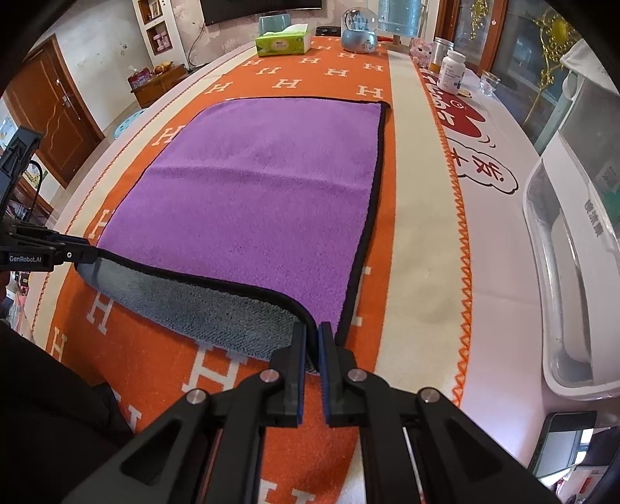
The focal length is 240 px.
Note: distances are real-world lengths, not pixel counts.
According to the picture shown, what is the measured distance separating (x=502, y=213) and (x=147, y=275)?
14.20 inches

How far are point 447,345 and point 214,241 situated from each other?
205mm

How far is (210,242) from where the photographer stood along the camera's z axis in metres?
0.188

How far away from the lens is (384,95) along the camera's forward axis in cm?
30.8

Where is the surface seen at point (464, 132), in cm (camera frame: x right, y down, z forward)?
(24.1, -21.1, 27.0)

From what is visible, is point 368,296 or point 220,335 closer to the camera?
point 220,335

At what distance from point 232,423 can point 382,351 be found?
12.3 centimetres

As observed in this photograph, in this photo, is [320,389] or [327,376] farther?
[320,389]

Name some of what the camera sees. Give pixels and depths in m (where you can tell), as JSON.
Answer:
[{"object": "white pill bottle", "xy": [451, 69]}, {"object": "white plastic bin", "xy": [570, 271]}, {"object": "tissue box", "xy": [282, 40]}, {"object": "phone", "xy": [561, 442]}, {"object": "snow globe", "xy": [358, 30]}, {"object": "grey underside", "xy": [202, 302], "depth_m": 0.145}]

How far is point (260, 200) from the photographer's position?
0.674ft

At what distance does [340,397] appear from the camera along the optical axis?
0.219ft

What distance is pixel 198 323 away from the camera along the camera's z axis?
0.475 feet

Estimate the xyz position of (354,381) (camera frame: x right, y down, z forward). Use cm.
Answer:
(1.4, 3.8, 7.0)

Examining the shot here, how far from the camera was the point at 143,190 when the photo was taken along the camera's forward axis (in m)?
0.226

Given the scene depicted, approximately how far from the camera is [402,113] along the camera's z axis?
280 millimetres

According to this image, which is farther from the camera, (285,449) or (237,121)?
(237,121)

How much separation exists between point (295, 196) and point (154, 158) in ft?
0.787

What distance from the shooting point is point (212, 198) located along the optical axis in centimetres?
21.0
